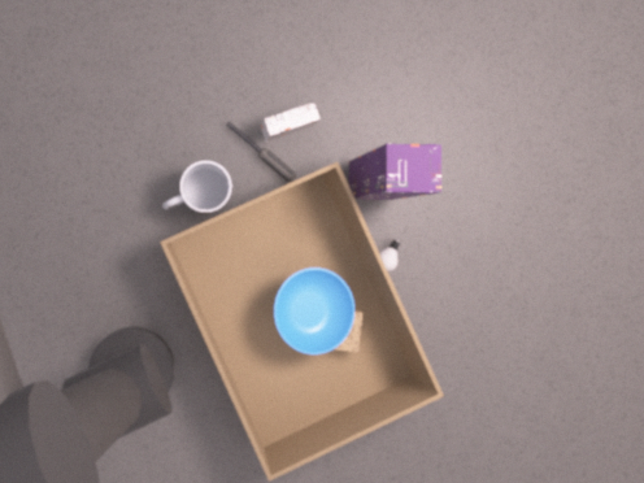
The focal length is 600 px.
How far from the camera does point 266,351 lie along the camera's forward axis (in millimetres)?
1041

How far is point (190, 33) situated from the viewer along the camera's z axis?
1005 mm

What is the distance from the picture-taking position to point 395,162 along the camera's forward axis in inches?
33.35

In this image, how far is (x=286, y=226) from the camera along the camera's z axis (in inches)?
41.04

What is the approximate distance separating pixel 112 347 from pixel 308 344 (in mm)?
322

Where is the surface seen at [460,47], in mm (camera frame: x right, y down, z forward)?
(244, -347, 1097)

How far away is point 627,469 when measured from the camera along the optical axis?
1173mm

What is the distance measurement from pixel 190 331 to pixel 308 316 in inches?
8.07

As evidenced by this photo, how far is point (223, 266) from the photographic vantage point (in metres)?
1.023

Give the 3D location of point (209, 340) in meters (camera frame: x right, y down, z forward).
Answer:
(-0.172, 0.152, 0.906)

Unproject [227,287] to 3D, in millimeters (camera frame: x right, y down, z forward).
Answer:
(-163, 80, 1025)

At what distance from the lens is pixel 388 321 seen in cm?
107.7

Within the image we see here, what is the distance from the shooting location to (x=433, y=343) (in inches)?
43.30

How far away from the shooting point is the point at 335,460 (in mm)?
1072
